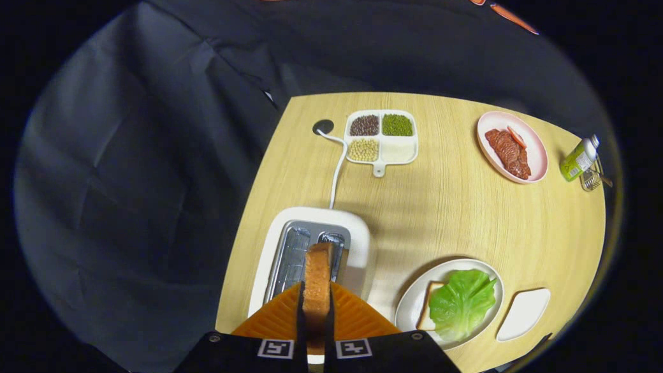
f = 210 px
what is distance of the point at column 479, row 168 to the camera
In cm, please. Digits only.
35.8
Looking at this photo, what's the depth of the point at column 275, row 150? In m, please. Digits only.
0.528
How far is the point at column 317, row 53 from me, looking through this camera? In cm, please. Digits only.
56.0
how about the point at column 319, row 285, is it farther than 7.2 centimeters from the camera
yes
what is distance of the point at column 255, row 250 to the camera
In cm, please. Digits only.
41.4
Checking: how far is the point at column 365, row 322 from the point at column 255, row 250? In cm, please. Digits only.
38.6
